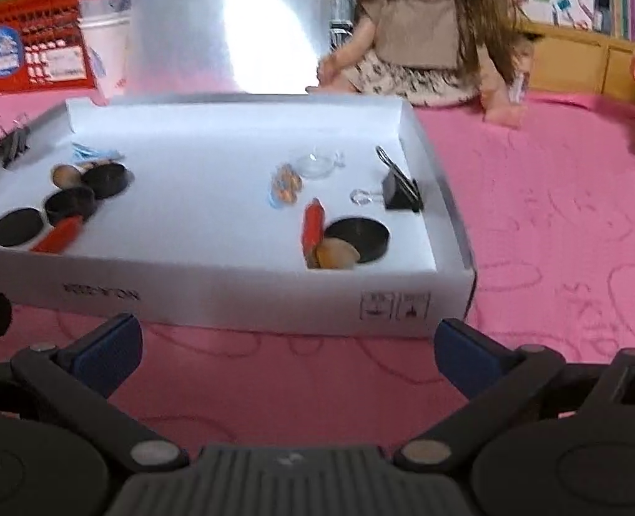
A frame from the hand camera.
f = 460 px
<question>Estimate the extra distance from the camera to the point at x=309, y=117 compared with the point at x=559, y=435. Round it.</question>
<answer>around 0.30m</answer>
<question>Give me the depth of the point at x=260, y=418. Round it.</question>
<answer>around 0.16m</answer>
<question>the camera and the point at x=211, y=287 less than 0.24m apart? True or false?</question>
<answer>true</answer>
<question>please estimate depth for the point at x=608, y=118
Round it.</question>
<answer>around 0.45m</answer>
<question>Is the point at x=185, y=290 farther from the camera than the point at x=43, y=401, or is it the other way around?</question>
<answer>the point at x=185, y=290</answer>
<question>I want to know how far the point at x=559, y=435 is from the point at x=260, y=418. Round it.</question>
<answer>around 0.12m</answer>
